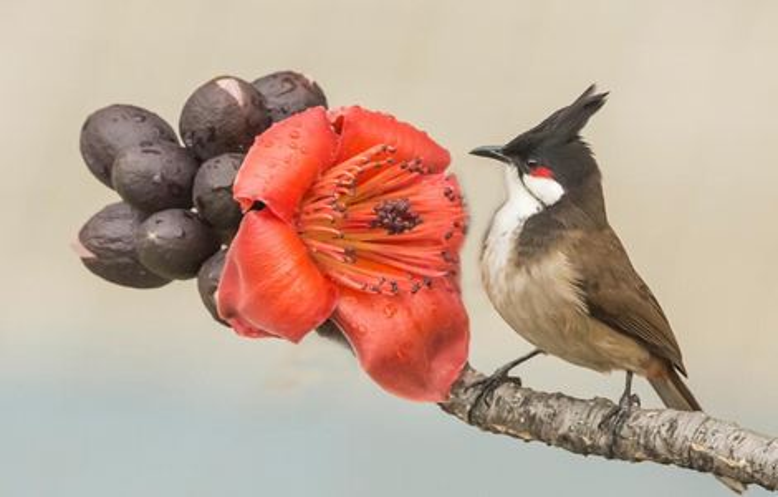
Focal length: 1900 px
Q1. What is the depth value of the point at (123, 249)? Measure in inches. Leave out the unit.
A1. 30.7

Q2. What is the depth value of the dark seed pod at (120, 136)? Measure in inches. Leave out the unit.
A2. 30.6

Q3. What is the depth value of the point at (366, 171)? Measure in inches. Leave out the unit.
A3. 31.0

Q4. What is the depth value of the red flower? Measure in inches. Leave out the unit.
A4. 31.2

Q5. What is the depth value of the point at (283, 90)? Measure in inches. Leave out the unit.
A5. 30.7

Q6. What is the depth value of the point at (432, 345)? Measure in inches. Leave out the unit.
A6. 29.7

